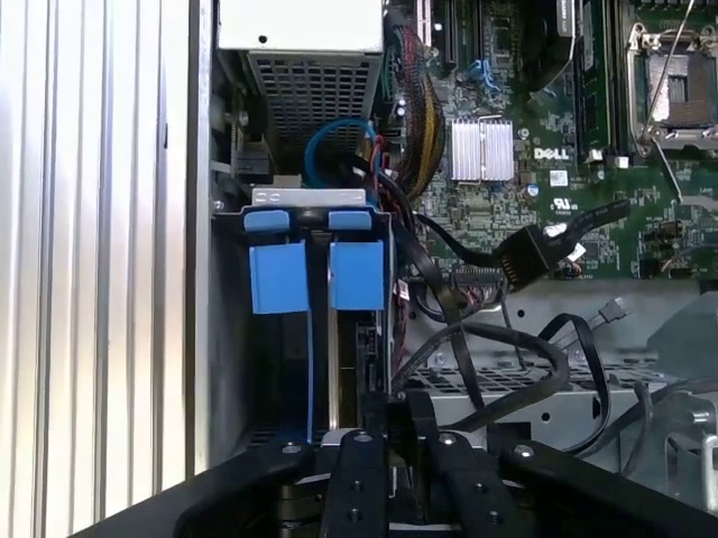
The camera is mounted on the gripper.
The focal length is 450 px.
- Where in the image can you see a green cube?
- The camera can't see the green cube from here.
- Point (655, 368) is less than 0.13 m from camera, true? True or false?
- False.
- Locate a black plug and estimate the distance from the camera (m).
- (527, 253), 0.12 m
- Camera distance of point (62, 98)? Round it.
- 0.32 m.
